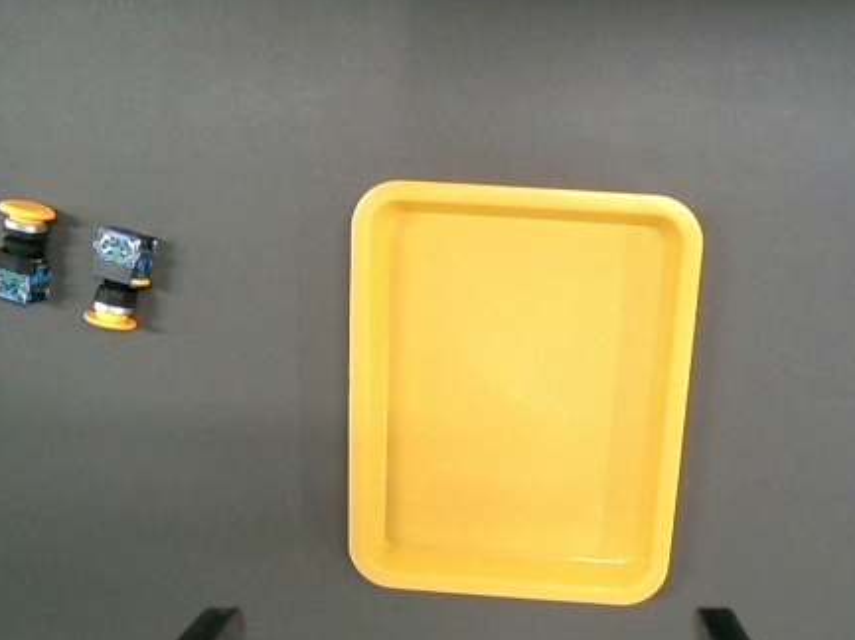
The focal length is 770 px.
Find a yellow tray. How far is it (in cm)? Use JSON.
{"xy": [524, 315], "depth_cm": 61.7}
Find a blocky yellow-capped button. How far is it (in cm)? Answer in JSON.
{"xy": [32, 214], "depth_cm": 60.0}
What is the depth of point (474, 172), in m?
0.598
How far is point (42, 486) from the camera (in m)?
0.675
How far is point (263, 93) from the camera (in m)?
0.595
